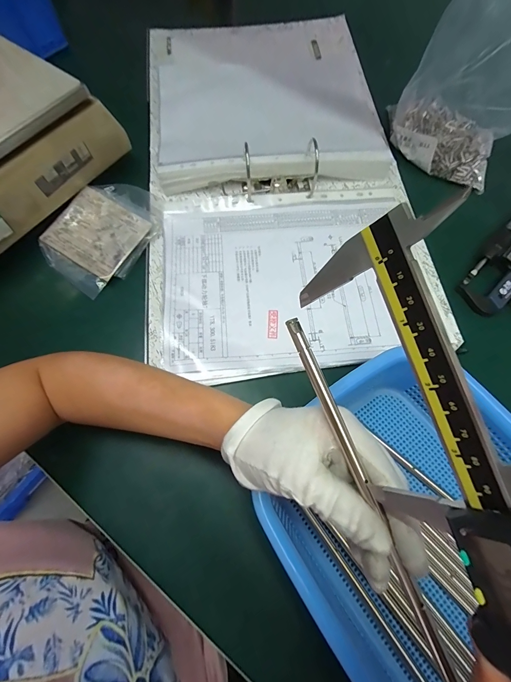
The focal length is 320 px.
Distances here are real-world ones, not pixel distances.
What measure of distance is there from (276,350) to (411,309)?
0.227 meters

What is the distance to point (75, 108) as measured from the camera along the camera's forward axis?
1.120 feet

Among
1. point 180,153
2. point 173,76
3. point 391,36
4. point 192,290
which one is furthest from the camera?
point 391,36

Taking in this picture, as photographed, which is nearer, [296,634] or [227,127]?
[296,634]

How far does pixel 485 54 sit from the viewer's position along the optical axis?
35.9 centimetres

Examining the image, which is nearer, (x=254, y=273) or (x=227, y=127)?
(x=254, y=273)

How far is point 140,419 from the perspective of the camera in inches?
9.78

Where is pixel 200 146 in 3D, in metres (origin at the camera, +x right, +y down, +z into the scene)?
(-0.071, -0.249, 0.406)

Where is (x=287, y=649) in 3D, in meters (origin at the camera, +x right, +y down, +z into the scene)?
(0.026, 0.254, 0.262)

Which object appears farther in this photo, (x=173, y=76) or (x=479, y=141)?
(x=173, y=76)

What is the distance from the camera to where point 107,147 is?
394mm

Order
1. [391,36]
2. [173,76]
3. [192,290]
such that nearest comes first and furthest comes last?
[192,290] → [173,76] → [391,36]

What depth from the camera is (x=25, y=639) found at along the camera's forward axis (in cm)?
17.6

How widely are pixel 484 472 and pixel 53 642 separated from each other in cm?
24.7

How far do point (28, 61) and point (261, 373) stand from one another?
0.403 meters

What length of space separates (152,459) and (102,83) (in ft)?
1.884

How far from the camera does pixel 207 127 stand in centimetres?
42.2

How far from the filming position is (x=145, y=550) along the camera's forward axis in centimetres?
28.7

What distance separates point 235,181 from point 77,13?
0.500 m

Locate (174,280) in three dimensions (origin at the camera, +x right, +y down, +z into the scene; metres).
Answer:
(-0.095, -0.070, 0.370)

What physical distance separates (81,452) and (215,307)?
198mm

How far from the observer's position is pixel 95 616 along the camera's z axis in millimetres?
207

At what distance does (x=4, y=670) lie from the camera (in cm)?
16.3
